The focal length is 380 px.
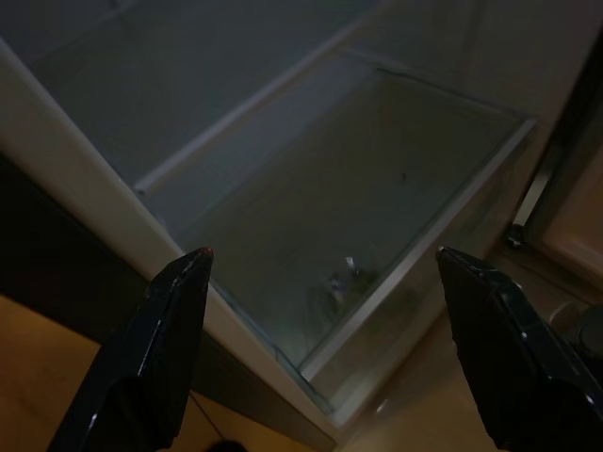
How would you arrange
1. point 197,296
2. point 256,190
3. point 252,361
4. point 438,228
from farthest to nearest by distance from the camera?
point 256,190
point 438,228
point 252,361
point 197,296

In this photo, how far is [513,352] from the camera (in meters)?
0.072

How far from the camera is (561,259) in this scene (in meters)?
0.641

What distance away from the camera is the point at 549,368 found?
65mm

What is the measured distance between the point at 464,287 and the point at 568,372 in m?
0.031

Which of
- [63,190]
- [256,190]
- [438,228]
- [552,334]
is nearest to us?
[552,334]

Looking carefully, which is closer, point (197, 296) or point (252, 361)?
point (197, 296)

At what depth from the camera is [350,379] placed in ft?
1.832

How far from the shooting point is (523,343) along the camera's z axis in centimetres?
7.0

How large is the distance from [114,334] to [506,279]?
0.271 ft

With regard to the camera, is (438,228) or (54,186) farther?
(438,228)

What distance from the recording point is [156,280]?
3.39 inches

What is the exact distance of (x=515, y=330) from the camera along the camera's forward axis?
7.2 cm

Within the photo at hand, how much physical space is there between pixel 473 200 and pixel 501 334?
430 mm

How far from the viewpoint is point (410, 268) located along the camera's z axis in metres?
0.419

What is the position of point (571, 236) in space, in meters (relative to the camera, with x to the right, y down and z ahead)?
(0.426, 0.017, 0.588)

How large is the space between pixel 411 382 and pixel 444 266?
0.600 metres

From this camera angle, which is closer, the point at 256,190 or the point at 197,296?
the point at 197,296

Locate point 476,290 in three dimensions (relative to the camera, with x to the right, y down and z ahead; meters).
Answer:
(0.040, 0.015, 0.086)

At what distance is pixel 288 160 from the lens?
0.601m

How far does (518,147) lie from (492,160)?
60mm

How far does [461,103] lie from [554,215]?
233 millimetres

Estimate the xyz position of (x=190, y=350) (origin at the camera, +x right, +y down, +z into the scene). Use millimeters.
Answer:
(-26, 30, 89)
